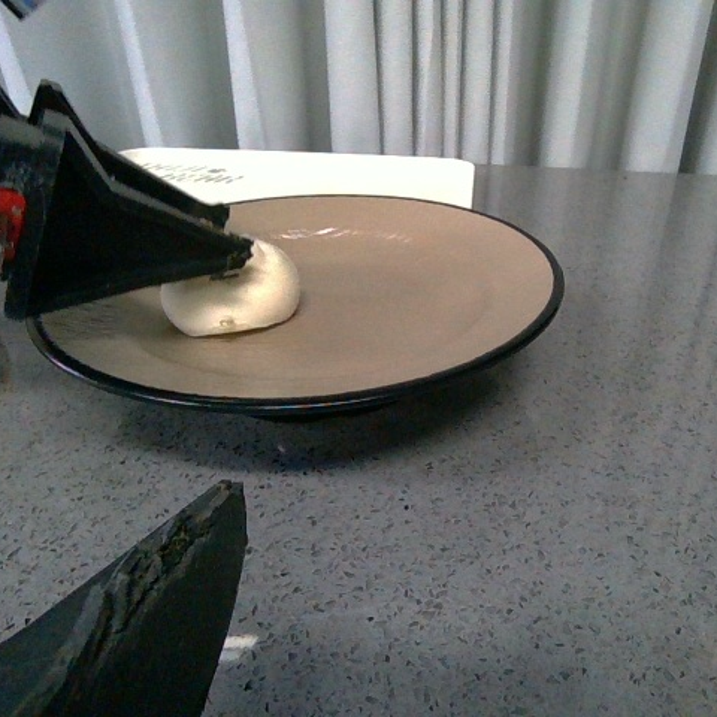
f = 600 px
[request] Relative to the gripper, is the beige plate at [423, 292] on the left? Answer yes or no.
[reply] Yes.
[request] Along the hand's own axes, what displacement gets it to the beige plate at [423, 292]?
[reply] Left 1.0 centimeters, down 5.0 centimeters, forward 20.7 centimeters.
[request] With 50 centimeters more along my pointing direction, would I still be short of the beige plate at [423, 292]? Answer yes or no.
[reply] No.
